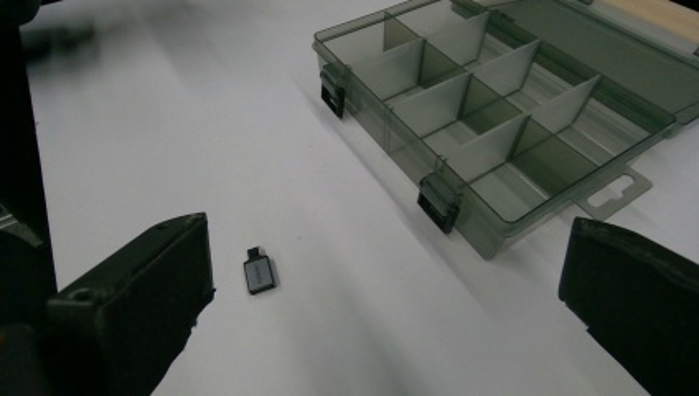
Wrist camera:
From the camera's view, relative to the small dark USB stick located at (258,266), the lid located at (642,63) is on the right.
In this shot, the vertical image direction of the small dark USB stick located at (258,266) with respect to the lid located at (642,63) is down.
